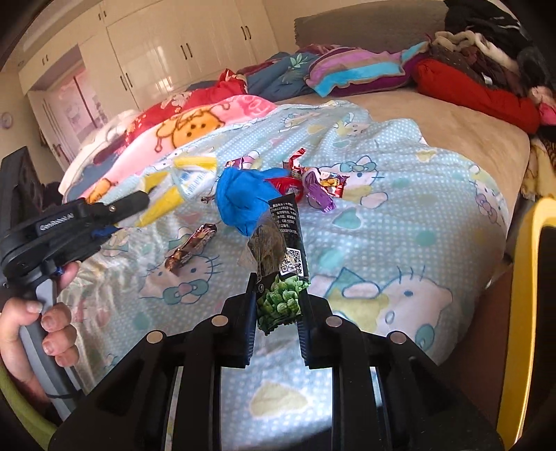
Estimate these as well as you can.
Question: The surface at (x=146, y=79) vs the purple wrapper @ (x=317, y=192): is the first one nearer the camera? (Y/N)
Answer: N

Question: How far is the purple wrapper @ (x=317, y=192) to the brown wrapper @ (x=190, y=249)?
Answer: 14.5cm

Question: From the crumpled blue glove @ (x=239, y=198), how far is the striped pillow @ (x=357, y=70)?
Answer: 65.0cm

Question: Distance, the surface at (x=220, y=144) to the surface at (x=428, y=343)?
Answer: 49.3cm

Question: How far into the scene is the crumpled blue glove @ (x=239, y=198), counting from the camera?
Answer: 20.7cm

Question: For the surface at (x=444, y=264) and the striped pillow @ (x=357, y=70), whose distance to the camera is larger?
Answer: The striped pillow @ (x=357, y=70)

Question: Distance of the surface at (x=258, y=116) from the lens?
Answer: 52.5cm

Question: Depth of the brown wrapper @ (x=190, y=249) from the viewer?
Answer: 21.4cm

